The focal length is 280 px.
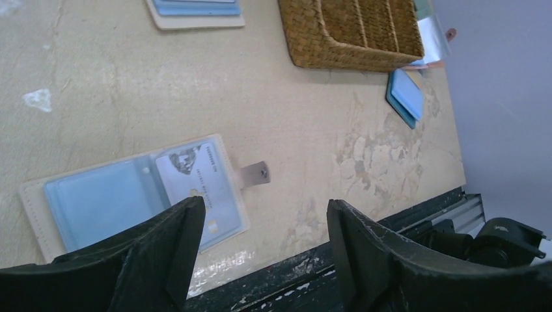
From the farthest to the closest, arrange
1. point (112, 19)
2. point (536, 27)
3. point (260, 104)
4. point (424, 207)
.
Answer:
point (536, 27), point (424, 207), point (260, 104), point (112, 19)

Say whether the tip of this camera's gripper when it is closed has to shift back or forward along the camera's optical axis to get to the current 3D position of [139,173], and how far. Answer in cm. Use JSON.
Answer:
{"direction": "forward", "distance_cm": 8.7}

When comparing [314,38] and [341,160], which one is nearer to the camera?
[314,38]

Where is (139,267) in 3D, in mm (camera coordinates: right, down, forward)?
(-39, 31, 78)

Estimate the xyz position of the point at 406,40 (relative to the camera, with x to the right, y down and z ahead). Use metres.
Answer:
(0.222, -0.204, 0.487)

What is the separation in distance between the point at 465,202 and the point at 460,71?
1.066 ft

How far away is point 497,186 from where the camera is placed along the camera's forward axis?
664 millimetres

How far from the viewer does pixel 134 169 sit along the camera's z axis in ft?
0.77

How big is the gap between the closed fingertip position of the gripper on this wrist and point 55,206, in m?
0.16

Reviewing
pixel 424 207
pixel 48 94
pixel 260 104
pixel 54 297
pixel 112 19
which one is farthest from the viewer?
pixel 424 207

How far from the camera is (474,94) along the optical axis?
0.68 metres

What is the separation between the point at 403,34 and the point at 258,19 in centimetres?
29.0

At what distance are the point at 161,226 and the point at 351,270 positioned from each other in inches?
2.75

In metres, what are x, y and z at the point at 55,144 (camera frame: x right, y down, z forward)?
(-0.167, -0.009, 0.207)

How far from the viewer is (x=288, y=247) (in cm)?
32.5

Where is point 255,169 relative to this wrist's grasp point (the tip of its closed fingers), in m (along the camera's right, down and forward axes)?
(-0.017, -0.012, 0.135)

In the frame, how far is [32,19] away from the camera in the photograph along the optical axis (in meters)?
0.21

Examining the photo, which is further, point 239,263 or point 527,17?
point 527,17

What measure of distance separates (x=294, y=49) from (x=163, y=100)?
178mm

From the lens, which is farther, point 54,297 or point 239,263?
point 239,263

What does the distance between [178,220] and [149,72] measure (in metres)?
0.19

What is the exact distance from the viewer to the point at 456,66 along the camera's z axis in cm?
70.4

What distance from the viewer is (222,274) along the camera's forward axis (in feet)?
0.89

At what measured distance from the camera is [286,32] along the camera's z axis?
1.178 ft

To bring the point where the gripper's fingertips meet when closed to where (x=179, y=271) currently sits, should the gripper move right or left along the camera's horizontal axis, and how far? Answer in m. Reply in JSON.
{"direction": "left", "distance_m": 0.032}

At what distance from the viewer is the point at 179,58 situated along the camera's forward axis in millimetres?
274

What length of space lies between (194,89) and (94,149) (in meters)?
0.10
